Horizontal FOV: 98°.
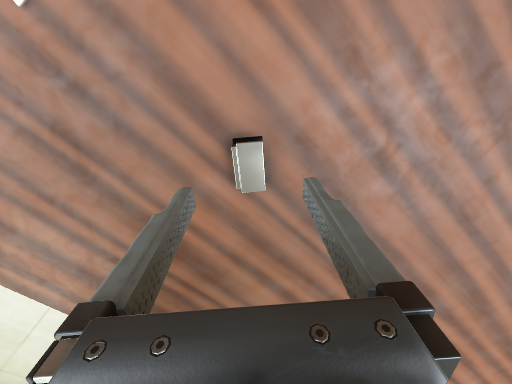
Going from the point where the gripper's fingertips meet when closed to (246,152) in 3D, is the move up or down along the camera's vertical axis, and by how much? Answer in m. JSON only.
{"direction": "up", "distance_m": 0.042}

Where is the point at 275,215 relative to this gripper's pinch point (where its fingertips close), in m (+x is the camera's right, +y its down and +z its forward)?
(0.032, 0.031, 0.133)

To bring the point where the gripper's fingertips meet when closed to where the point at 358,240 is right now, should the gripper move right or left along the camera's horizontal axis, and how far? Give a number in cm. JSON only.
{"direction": "right", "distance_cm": 4.9}

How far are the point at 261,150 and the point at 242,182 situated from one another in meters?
0.042

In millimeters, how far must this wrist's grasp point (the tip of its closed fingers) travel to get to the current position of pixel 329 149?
143

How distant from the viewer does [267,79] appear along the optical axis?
0.759 ft

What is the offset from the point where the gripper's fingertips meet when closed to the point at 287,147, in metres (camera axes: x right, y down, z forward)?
(0.042, -0.052, 0.094)

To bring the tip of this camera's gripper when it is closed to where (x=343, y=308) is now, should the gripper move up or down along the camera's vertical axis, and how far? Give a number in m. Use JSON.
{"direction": "down", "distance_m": 0.029}

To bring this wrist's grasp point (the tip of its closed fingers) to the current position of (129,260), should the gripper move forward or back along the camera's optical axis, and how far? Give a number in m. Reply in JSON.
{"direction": "back", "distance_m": 0.073}

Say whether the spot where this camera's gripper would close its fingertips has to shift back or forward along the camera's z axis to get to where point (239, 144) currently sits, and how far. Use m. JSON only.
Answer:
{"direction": "forward", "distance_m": 0.067}

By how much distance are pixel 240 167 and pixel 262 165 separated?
0.079ft

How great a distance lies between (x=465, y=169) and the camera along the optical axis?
28.0 cm

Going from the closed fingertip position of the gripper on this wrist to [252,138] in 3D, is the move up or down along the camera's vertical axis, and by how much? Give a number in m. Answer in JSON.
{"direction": "up", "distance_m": 0.060}

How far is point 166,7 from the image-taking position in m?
0.204

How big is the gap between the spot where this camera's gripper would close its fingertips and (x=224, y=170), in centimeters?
11.2

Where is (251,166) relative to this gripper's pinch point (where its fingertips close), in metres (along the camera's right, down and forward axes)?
(0.001, -0.028, 0.078)

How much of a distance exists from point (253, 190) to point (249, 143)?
2.14 inches

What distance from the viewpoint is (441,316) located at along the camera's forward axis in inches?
15.73

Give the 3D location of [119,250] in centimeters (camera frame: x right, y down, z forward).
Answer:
(-19.3, 8.3, 31.8)

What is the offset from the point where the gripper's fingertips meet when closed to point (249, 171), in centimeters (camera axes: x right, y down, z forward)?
(-0.2, -2.3, 8.0)
